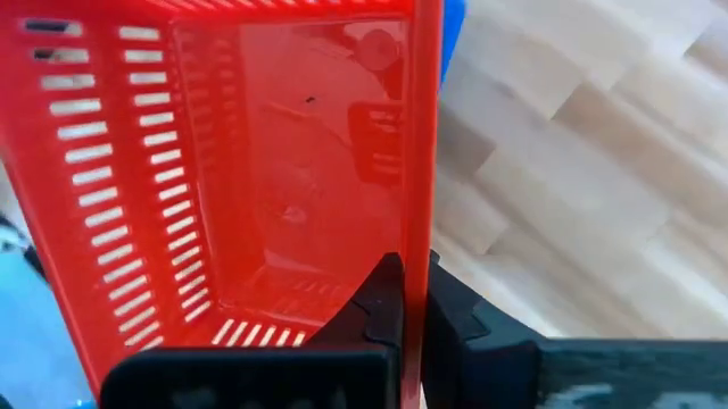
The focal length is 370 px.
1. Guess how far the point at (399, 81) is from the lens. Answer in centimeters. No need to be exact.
16 centimeters
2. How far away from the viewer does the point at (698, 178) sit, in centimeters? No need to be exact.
28 centimeters
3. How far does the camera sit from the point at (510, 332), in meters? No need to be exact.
0.06 meters
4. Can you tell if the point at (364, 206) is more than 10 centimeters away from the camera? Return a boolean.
True
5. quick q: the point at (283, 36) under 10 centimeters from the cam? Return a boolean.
False
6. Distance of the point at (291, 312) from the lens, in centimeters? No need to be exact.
19 centimeters
